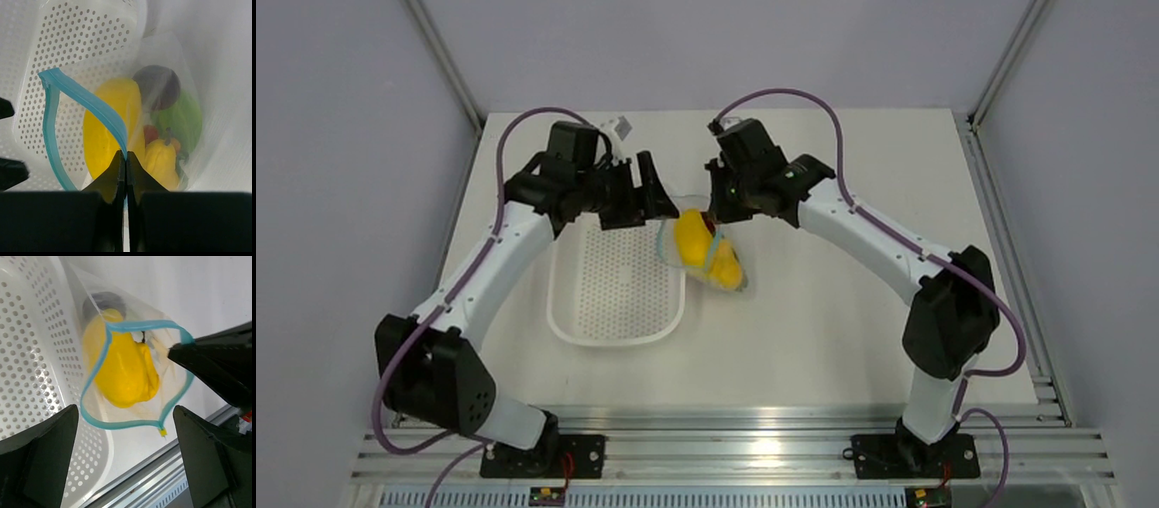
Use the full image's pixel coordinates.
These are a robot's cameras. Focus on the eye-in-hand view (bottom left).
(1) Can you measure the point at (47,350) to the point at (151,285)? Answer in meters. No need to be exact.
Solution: 0.23m
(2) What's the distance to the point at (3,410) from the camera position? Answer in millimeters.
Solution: 283mm
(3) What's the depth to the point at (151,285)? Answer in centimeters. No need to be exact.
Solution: 39cm
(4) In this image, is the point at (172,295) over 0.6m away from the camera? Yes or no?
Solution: no
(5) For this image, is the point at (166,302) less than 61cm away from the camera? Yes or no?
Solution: yes
